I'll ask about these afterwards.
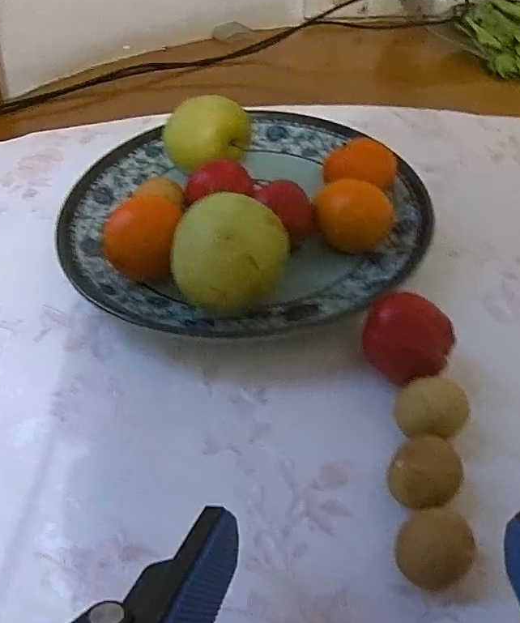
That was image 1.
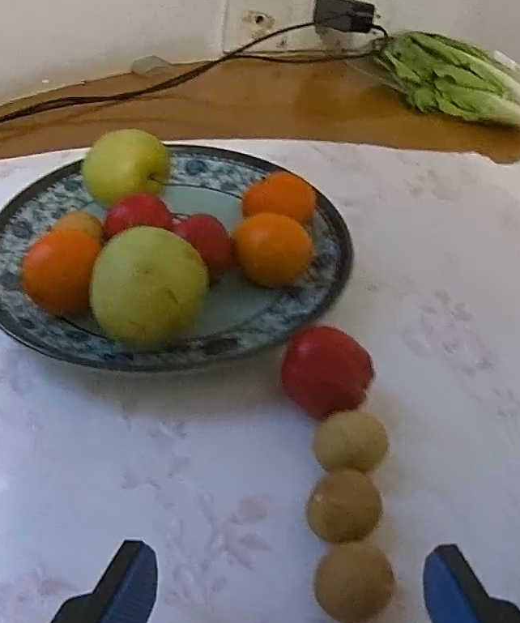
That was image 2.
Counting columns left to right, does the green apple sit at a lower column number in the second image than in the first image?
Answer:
Yes
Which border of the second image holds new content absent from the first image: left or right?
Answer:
Right
